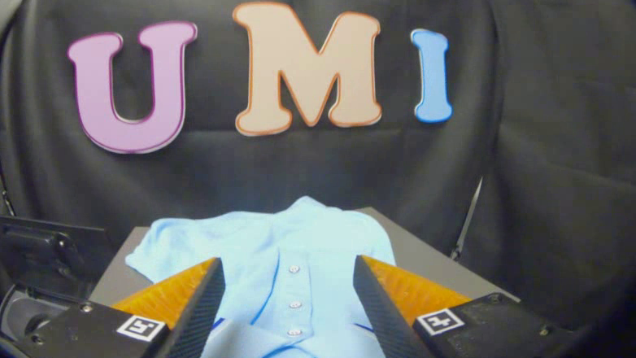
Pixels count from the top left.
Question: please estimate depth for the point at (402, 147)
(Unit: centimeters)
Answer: 64.7 centimeters

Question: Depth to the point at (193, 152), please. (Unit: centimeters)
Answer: 49.5 centimeters

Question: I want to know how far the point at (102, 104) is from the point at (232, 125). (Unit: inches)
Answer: 11.6 inches

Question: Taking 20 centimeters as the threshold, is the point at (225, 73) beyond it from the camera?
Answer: yes

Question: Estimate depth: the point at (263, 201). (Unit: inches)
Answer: 22.8 inches

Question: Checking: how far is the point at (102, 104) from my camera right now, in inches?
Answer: 15.5 inches

